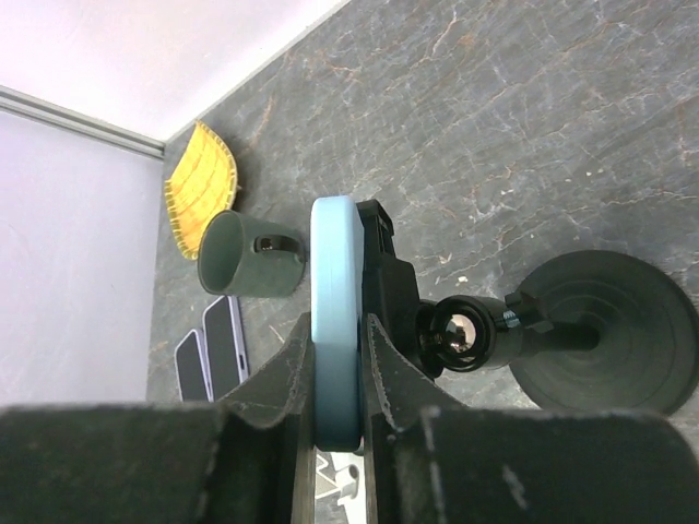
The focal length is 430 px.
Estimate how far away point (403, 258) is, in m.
0.387
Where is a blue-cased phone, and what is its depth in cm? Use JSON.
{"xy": [336, 251], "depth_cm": 12.0}
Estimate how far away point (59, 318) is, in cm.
71.1
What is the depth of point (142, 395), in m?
0.783
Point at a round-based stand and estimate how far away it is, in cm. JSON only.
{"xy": [595, 326], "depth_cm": 26.1}
